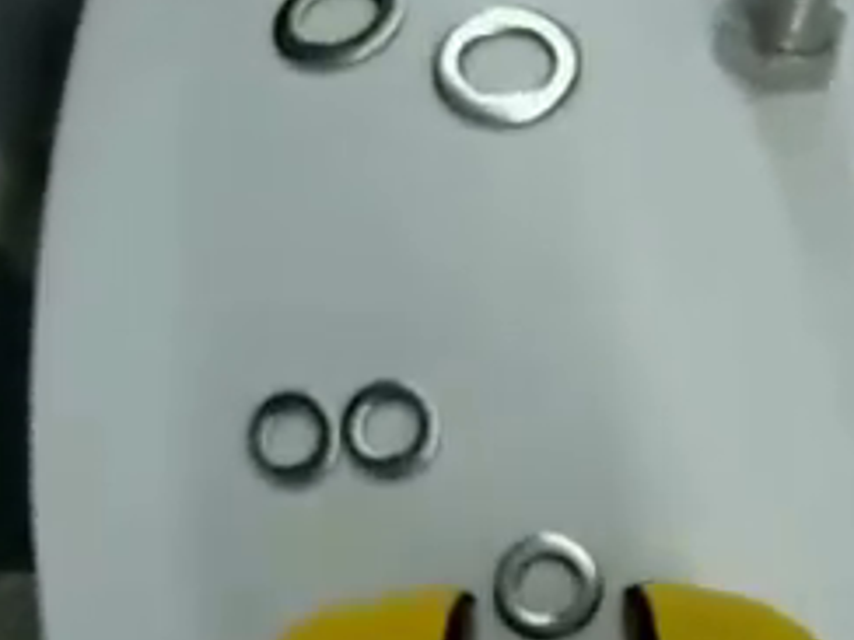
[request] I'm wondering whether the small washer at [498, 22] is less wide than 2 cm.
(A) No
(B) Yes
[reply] A
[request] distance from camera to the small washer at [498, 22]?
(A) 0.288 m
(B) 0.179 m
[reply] B
